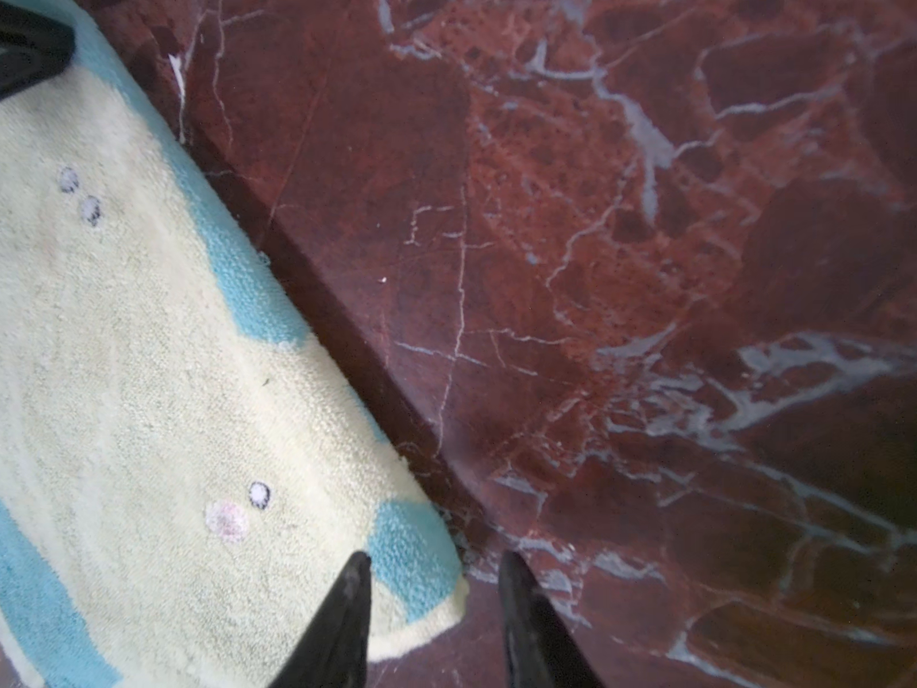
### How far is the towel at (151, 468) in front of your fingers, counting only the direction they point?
5.4 cm

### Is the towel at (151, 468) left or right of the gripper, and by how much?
10.6 cm left

